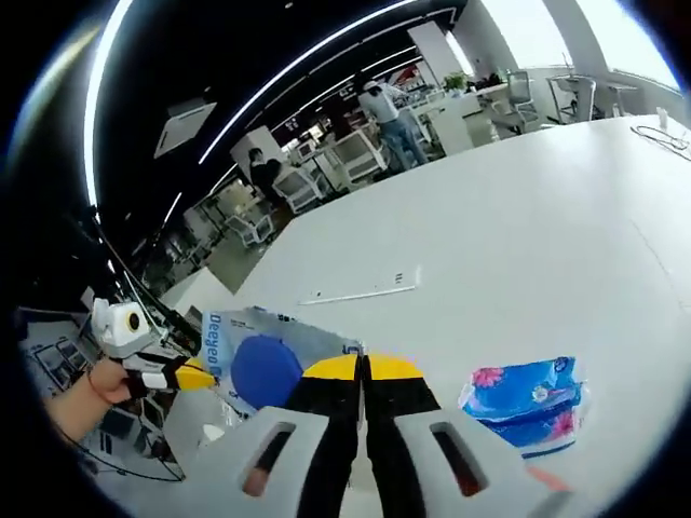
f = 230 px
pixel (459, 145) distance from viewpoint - 250 cm
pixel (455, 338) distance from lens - 27 cm
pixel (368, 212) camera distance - 74 cm
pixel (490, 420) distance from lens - 14 cm
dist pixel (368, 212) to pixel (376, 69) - 558 cm
